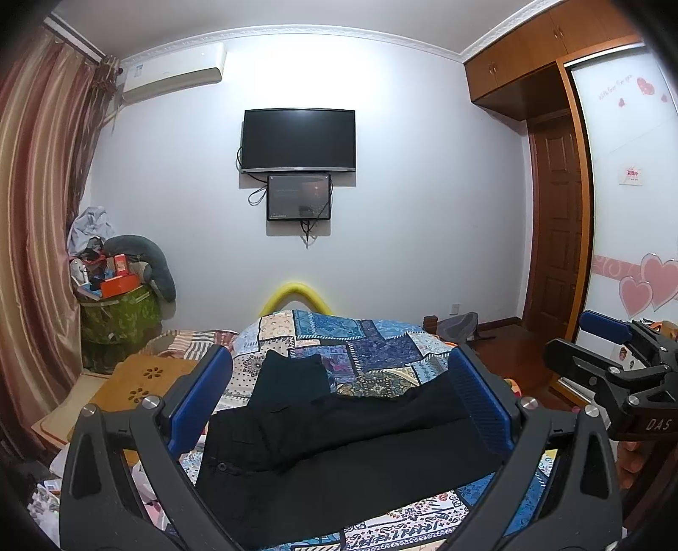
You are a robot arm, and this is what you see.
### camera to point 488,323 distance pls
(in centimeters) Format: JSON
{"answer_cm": 215.0}

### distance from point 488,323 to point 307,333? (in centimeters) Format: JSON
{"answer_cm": 196.7}

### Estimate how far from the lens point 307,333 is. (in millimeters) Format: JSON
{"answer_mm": 925}

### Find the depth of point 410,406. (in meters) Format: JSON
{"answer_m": 0.491}

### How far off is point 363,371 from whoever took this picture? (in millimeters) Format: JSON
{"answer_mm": 758}

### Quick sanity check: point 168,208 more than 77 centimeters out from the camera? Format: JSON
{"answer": true}

